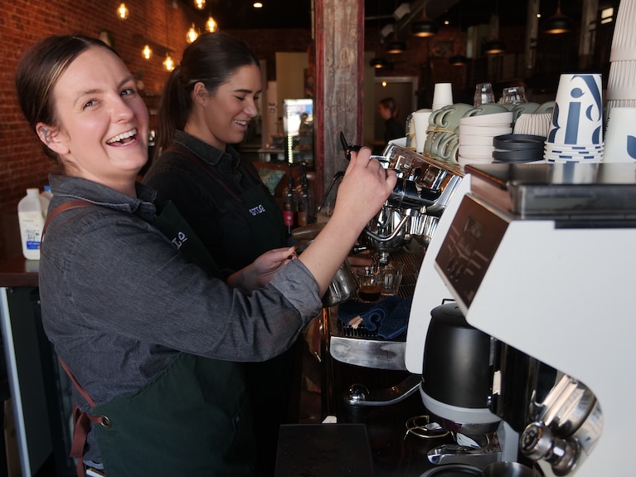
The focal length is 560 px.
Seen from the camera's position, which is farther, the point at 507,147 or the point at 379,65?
the point at 379,65

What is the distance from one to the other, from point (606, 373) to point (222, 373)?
72 centimetres

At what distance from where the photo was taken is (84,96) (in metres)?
0.97

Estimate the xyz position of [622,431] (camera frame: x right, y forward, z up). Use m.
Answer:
(0.32, 0.59, -0.20)

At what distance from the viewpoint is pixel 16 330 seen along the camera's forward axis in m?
2.06

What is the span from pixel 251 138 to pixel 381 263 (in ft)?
31.7

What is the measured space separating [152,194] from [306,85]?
7756 mm

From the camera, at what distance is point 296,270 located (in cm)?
92

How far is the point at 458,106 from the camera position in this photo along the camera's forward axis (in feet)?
5.13

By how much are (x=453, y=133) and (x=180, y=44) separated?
1053 cm

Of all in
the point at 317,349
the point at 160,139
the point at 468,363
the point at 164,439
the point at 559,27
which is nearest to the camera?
the point at 468,363

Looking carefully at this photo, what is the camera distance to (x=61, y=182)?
38.2 inches

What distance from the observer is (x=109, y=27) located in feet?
24.2

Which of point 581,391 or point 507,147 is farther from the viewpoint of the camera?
point 507,147

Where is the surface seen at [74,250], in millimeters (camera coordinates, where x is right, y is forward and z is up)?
(-378, 860, -18)

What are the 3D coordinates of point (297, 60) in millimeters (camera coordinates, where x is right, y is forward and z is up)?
(-357, 9597, 3064)

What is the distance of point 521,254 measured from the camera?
21.9 inches

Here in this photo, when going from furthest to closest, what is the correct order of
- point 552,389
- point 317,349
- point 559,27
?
point 559,27, point 317,349, point 552,389

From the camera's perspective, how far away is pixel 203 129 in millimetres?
1759

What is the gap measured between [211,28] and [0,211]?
424cm

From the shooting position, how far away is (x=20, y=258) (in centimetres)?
214

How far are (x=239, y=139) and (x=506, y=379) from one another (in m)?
1.28

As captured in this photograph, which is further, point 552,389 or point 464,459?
point 464,459
